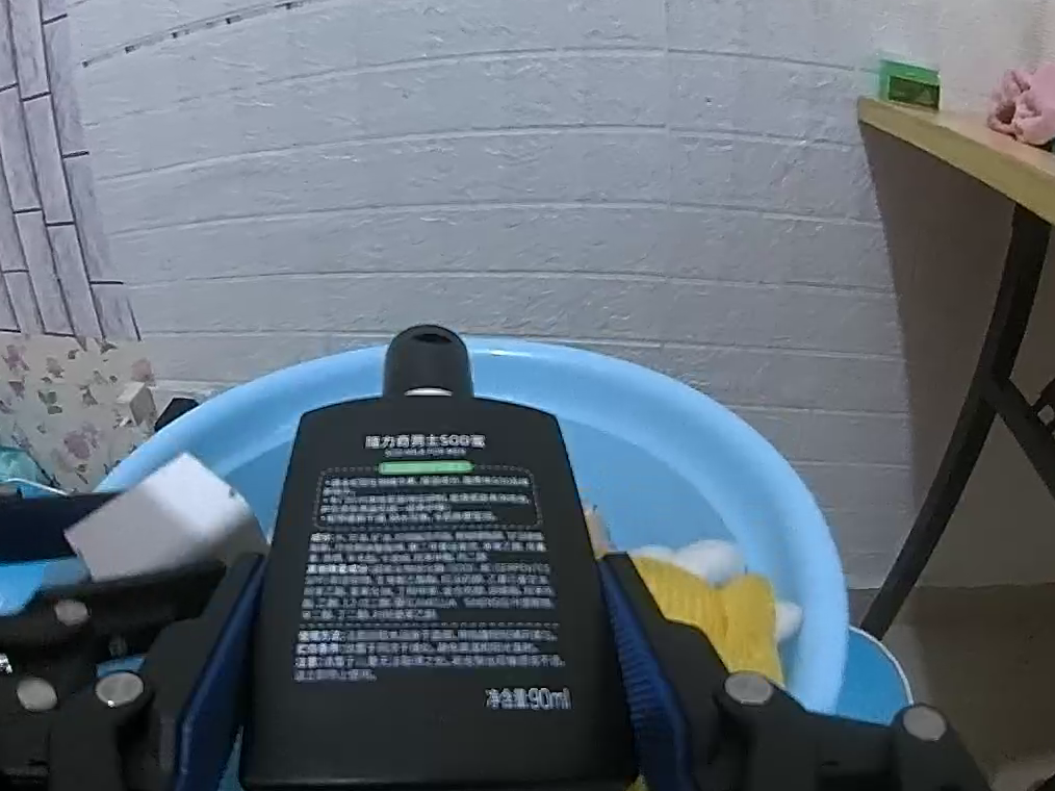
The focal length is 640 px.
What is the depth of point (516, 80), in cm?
55.8
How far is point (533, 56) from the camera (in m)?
0.541
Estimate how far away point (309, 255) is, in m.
0.718
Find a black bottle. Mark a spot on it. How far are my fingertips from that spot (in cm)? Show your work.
Where the fingertips would meet: at (439, 571), depth ~ 12.9 cm
Black bottle: at (430, 579), depth ~ 10.4 cm
Ahead = object depth - fingertip depth = 10.4 - 12.9 = -2.5 cm
Right of the fingertips ~ -0.2 cm
Down from the fingertips ~ -0.6 cm
Straight-line distance = sqrt(ahead**2 + right**2 + down**2) = sqrt((-2.5)**2 + (-0.2)**2 + (-0.6)**2) = 2.6 cm
